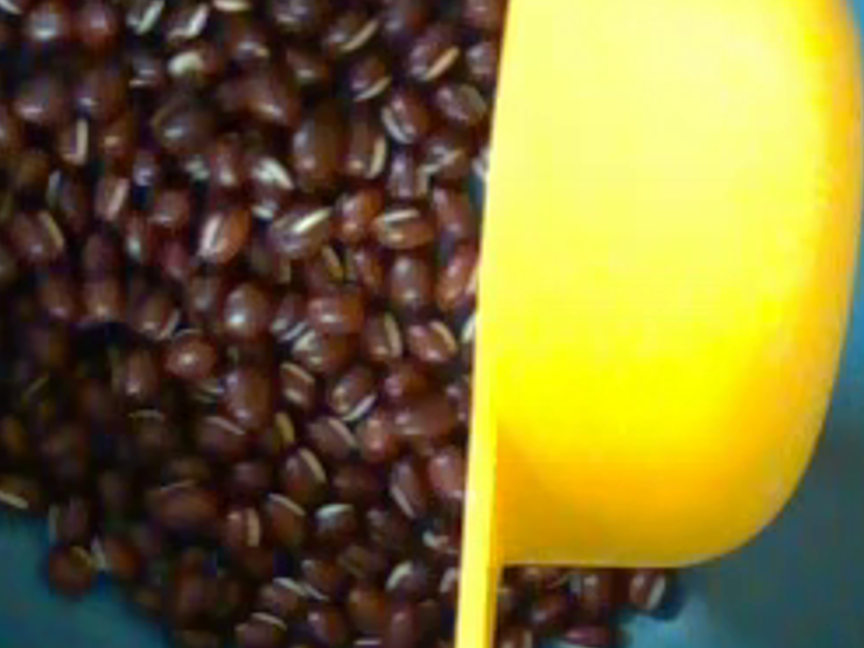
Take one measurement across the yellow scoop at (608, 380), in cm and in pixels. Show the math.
Physical size ~ 3.1 cm
Edge pixels: (477, 368), (826, 400)
Size in the image = sqrt((826 - 477)**2 + (400 - 368)**2) = 350 px
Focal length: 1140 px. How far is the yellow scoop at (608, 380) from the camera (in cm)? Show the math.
Depth = focal length * physical size / size in the image = 1140 * 3.1 / 350 = 10.1 cm
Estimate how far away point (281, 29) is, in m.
0.14
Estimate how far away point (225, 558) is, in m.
0.15
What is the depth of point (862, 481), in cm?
12.9
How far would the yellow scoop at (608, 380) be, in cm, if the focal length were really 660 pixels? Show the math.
Depth = focal length * physical size / size in the image = 660 * 3.1 / 350 = 5.8 cm
